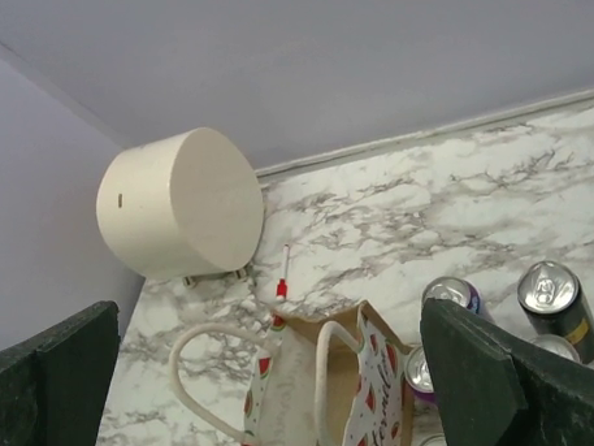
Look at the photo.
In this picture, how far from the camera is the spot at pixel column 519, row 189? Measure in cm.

72.4 cm

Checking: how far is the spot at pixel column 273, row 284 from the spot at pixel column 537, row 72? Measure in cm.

52.1 cm

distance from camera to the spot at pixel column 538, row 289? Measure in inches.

18.8 in

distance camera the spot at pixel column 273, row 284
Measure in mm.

869 mm

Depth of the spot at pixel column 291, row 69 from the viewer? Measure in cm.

84.5 cm

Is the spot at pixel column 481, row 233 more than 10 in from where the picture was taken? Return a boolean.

true

